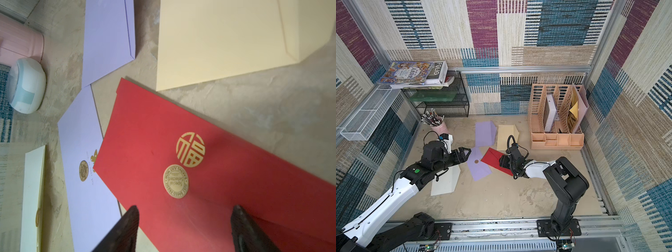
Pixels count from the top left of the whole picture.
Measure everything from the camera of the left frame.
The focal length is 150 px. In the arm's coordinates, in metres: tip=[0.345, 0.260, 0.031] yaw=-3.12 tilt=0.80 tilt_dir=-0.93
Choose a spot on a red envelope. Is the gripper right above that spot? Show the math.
Red envelope: pixel (205, 185)
Where the gripper would land: (199, 209)
Gap right in the image ~ 0.005 m
Gap up in the image ~ 0.017 m
Image right, in the arm's axes = (cos(yaw), sin(yaw)) = (cos(-3.12), sin(-3.12)) = (-1.000, -0.022)
Image up, in the arm's axes = (-sin(yaw), cos(yaw)) = (0.022, -1.000)
Move = gap right * image right + gap up * image up = 0.005 * (-1.000, -0.022) + 0.017 * (0.022, -1.000) = (-0.005, -0.017) m
Goal = tip + move = (0.345, 0.260) + (-0.005, -0.017) = (0.340, 0.243) m
Distance to move = sqrt((-0.005)**2 + (-0.017)**2) = 0.018 m
Lined up (within 0.02 m)? 0.018 < 0.02, so yes
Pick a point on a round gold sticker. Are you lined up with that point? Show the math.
Round gold sticker: pixel (175, 184)
Where the gripper would land: (199, 209)
Gap right in the image ~ -0.021 m
Gap up in the image ~ 0.015 m
Image right, in the arm's axes = (cos(yaw), sin(yaw)) = (cos(-3.12), sin(-3.12)) = (-1.000, -0.022)
Image up, in the arm's axes = (-sin(yaw), cos(yaw)) = (0.022, -1.000)
Move = gap right * image right + gap up * image up = -0.021 * (-1.000, -0.022) + 0.015 * (0.022, -1.000) = (0.021, -0.015) m
Goal = tip + move = (0.345, 0.260) + (0.021, -0.015) = (0.366, 0.245) m
Distance to move = sqrt(0.021**2 + (-0.015)**2) = 0.026 m
Lined up (within 0.02 m)? 0.026 >= 0.02, so no
